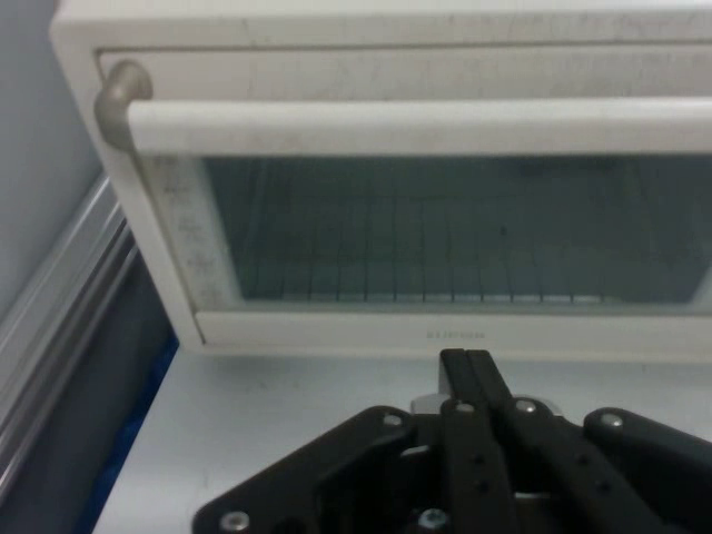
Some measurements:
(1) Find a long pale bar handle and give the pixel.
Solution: <423, 124>
